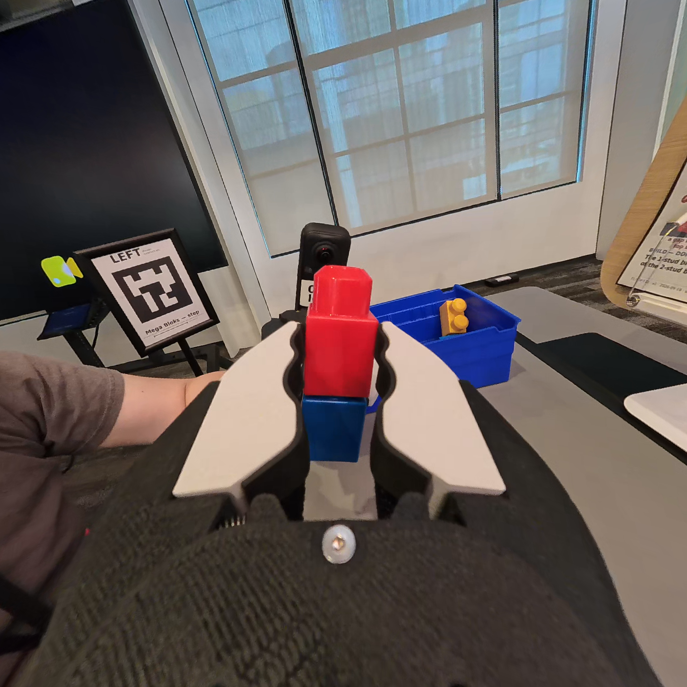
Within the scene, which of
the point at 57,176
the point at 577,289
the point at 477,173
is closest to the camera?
the point at 57,176

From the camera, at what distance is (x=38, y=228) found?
1.296 metres

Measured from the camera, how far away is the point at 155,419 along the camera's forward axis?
409 millimetres

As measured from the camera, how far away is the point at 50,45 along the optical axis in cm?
104.8

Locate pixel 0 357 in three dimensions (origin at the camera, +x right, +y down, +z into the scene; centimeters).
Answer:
(-37.9, 1.5, 31.8)

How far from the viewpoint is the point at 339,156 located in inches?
100.28

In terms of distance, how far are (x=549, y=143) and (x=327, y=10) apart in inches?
83.23

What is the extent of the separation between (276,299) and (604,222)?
3220 mm

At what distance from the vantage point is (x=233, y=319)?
280.0 cm

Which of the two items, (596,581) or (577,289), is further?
(577,289)

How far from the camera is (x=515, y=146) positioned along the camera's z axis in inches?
100.83

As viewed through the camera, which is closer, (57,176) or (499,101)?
(57,176)

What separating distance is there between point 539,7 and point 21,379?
3706 millimetres

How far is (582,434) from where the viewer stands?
325 millimetres

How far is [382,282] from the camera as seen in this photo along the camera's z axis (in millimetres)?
2930

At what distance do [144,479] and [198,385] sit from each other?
0.411 meters

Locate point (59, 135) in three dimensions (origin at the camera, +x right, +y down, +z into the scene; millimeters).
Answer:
(-1140, -833, 1156)
